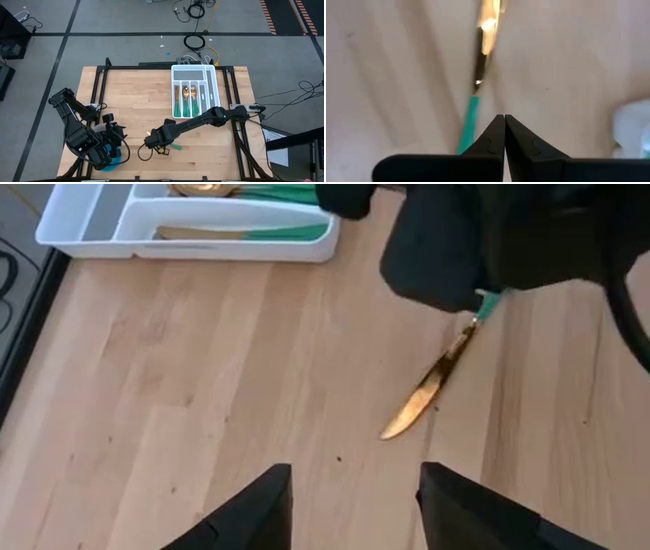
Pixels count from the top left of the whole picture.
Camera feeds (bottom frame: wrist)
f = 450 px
Does the TCP fall short of the knife at (432, 390) after 20 cm along its heading? Yes or no?
Yes.
The knife at (432, 390) is to the right of the end effector, true? Yes or no?
Yes.
